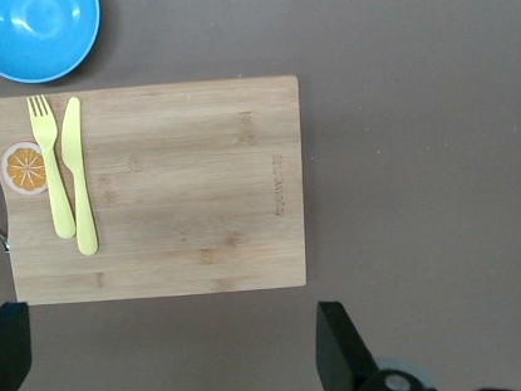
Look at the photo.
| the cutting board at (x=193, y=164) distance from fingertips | 0.361m. |
